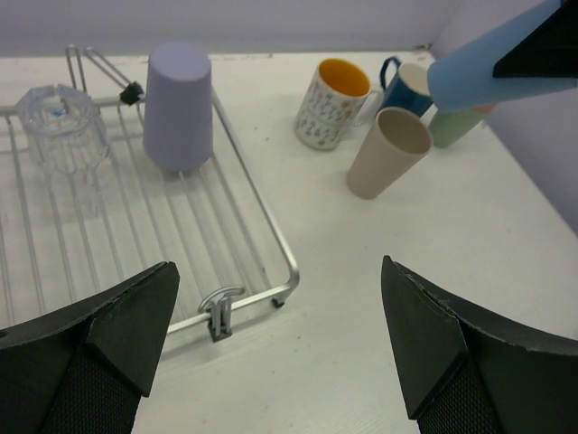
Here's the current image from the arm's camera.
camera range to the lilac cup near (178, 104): 35.7 centimeters
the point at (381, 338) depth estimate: 45.7 centimeters
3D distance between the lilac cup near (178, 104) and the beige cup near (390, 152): 27.0 centimeters
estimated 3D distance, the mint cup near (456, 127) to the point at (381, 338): 41.4 centimeters
